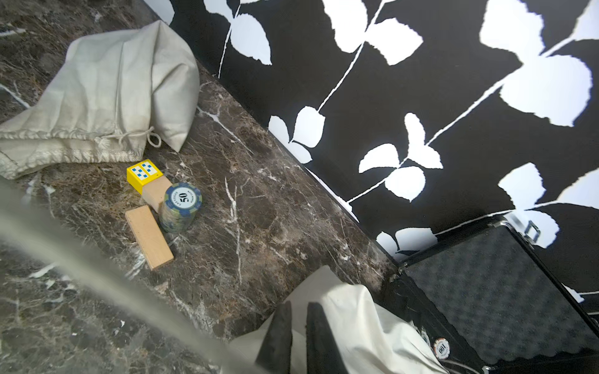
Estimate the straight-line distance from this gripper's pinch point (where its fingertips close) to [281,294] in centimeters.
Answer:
25.7

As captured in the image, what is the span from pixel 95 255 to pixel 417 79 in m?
0.504

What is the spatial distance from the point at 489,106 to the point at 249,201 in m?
0.416

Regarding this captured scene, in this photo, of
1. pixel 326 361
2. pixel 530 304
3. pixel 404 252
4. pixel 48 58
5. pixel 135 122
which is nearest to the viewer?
pixel 326 361

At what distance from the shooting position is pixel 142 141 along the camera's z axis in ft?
0.845

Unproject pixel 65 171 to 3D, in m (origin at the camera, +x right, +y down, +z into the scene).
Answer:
(-0.279, -0.024, 0.252)

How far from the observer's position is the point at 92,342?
20.3 cm

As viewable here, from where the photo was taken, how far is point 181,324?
24.6cm

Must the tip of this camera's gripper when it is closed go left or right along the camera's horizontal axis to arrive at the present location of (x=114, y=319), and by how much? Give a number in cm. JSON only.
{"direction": "left", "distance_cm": 19.1}

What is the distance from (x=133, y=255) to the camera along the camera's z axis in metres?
0.251

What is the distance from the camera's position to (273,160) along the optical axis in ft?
1.504

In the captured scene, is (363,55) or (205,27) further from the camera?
(205,27)

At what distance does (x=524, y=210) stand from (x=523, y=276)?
0.369 ft

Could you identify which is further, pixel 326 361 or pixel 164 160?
pixel 164 160

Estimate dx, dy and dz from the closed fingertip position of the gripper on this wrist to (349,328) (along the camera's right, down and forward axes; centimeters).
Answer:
(6.8, 11.3, 17.5)

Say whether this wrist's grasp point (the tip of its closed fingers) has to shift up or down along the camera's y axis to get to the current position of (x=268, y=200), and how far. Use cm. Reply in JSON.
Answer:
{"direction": "up", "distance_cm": 3.6}

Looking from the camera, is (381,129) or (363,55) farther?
(381,129)

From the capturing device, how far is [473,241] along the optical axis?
0.385 metres

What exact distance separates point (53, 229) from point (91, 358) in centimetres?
13.1

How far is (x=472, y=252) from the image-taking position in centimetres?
39.5

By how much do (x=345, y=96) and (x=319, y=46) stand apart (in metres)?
0.097

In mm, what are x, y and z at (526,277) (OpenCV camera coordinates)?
(414, 142, 376)

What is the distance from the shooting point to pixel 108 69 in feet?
0.842

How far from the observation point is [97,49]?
0.268 metres

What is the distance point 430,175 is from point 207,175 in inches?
16.78

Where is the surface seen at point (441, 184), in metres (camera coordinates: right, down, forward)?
(0.291, -0.016, 0.421)

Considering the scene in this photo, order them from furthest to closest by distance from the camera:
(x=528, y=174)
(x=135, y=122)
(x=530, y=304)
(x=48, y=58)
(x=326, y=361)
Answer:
(x=530, y=304)
(x=528, y=174)
(x=48, y=58)
(x=135, y=122)
(x=326, y=361)
